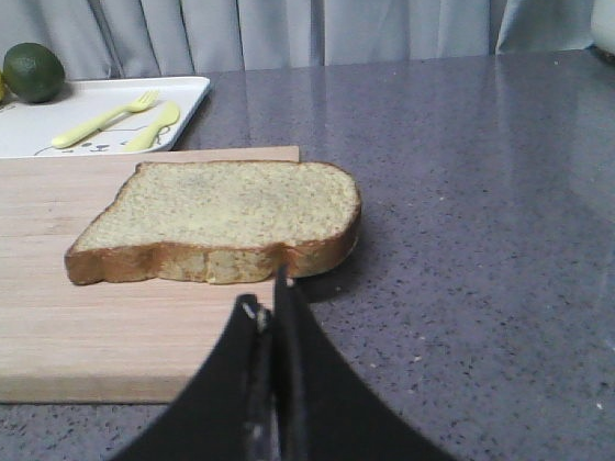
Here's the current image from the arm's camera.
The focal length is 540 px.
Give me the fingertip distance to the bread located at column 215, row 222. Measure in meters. The fingertips are 0.162 m from the bread located at column 215, row 222.
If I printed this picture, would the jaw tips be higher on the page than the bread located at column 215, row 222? No.
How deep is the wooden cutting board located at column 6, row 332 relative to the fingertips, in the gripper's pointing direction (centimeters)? Estimated 10.0 cm.
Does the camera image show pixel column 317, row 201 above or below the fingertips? In the camera image, pixel column 317, row 201 is above the fingertips.
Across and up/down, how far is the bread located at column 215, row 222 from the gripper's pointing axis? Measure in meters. To line the gripper up with the bread located at column 215, row 222 in its own frame, it should move 0.027 m to the left and 0.044 m down.
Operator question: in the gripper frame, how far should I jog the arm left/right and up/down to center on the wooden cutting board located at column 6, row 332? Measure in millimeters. To center the wooden cutting board located at column 6, row 332 on the tool axis, the gripper moves 114 mm to the left and 72 mm down.
